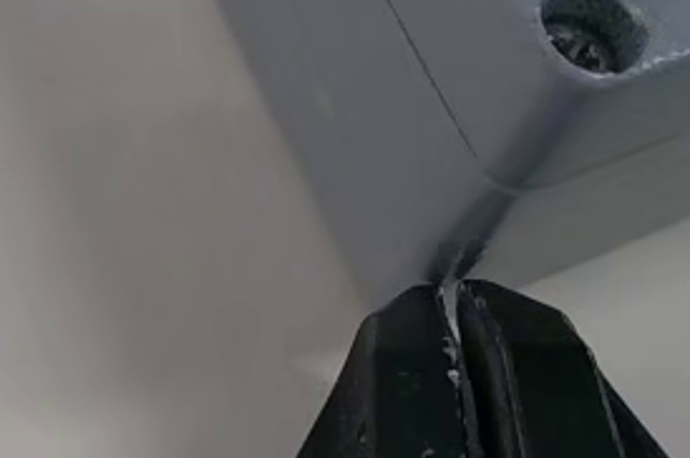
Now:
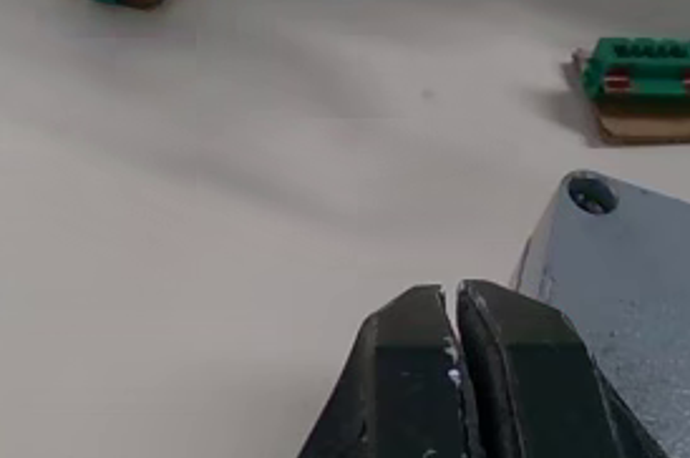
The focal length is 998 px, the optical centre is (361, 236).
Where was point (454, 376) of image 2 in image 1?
on the gripper
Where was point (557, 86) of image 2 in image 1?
out of view
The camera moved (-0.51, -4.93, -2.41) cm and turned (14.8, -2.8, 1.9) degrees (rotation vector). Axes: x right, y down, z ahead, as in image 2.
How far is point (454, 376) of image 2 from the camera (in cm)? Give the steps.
In image 1: it moves with the camera, so can't triangulate
Depth ~ 7.5 cm
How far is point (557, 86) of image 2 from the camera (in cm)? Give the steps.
In image 1: out of view, so can't triangulate
Depth ~ 24.8 cm
